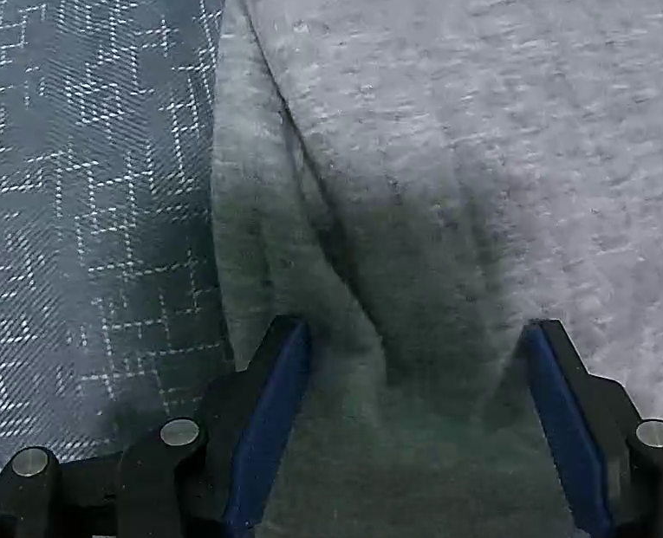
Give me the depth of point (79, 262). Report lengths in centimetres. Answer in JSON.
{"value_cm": 12.3}

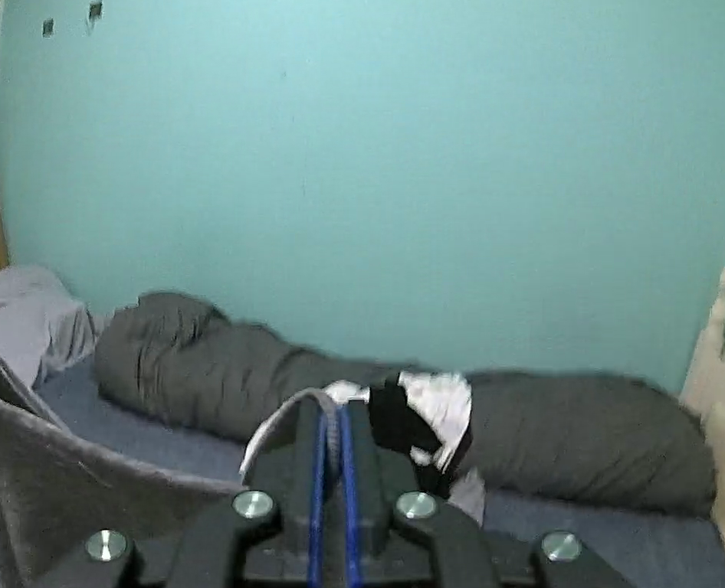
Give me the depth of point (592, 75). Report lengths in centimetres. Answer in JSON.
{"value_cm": 102.7}

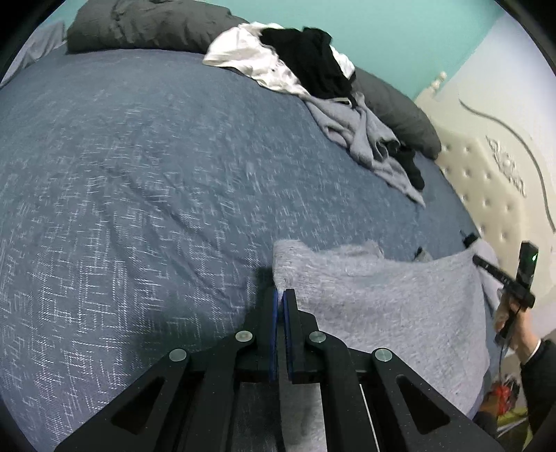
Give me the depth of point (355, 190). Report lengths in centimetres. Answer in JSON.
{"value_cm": 34.0}

